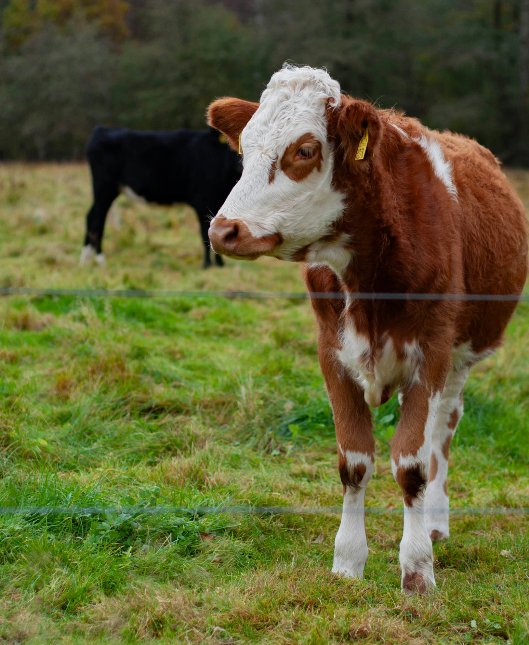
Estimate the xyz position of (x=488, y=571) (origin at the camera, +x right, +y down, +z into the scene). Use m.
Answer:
(1.00, 1.11, 3.12)

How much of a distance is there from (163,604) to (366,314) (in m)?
1.37

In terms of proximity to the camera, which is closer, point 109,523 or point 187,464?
point 109,523

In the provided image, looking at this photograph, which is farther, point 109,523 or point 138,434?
point 138,434

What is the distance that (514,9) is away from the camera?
94.4 feet

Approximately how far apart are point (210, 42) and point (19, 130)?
337 inches

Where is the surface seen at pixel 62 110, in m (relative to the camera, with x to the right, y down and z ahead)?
(-8.15, -8.55, 28.27)

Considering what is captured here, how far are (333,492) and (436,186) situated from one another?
5.74 ft

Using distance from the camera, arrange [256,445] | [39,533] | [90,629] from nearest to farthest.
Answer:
[90,629] → [39,533] → [256,445]

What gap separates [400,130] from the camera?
3.04 meters

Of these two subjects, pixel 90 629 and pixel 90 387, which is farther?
pixel 90 387

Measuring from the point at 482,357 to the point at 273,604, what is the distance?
1.97 meters

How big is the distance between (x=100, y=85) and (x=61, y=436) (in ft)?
90.6

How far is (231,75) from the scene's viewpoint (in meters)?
27.8

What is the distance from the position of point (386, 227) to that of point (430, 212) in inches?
10.9

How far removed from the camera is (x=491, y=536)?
11.4 feet

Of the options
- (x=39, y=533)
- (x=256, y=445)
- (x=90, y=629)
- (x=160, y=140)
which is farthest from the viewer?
(x=160, y=140)

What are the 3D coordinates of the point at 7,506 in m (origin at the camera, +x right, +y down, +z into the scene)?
(-1.10, 0.79, 3.01)

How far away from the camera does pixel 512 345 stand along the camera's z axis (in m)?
6.09

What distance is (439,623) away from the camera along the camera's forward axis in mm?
2601

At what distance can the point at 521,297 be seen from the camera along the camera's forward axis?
373 centimetres

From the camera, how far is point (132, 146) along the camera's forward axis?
1036 cm

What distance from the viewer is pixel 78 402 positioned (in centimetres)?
429
